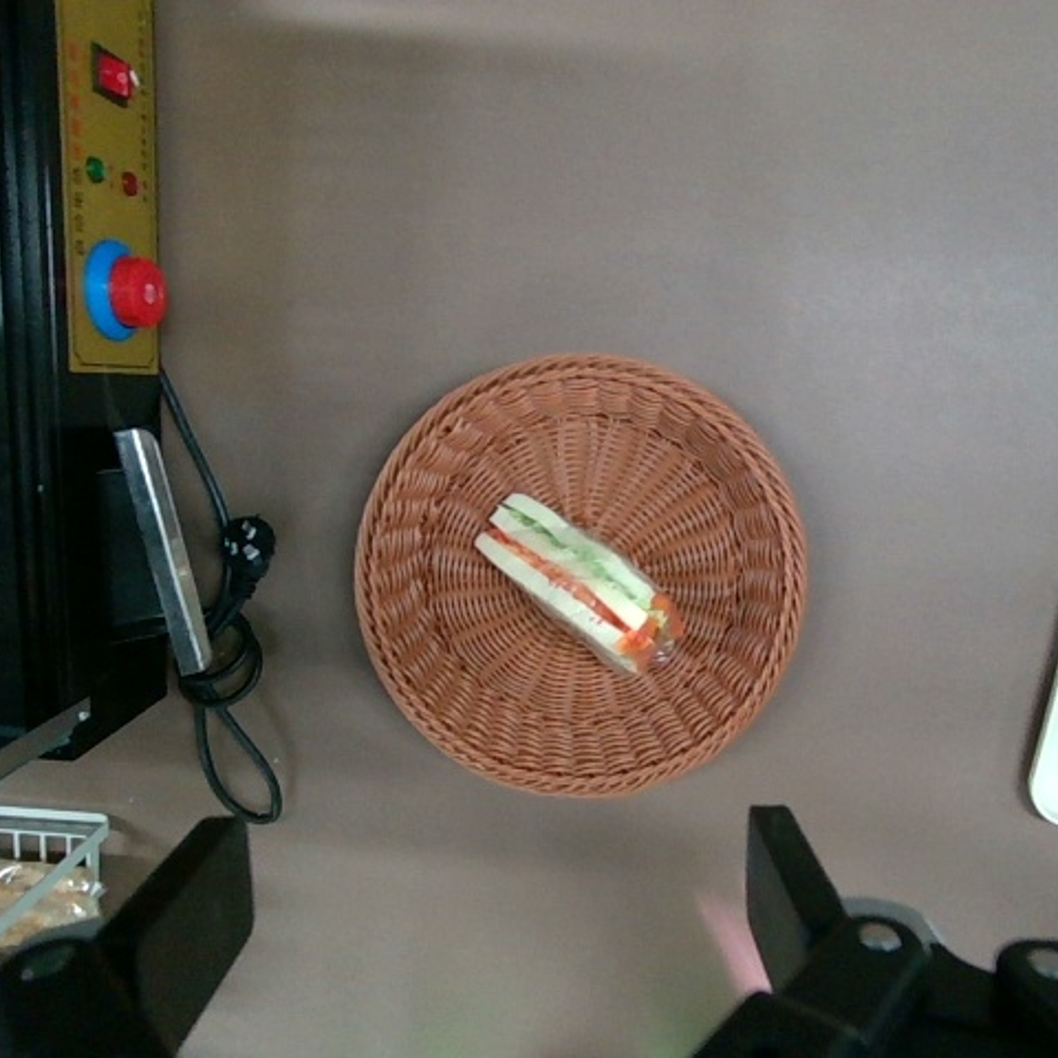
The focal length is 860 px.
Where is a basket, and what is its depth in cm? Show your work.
Location: (563, 739)
Edges: (355, 553), (802, 598)
Apparent size = √((802 - 355)² + (598 - 553)²) = 449 px
Real size ≈ 29.2 cm
Distance from the camera = focal length · real size / apparent size = 860 · 29.2 / 449 = 55.9 cm
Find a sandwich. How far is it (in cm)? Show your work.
Location: (578, 583)
Edges: (495, 509), (664, 651)
Apparent size = √((664 - 495)² + (651 - 509)²) = 221 px
Real size ≈ 14.7 cm
Distance from the camera = focal length · real size / apparent size = 860 · 14.7 / 221 = 57.2 cm
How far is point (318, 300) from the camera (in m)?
0.579
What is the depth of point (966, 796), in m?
0.641
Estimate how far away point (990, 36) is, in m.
0.552
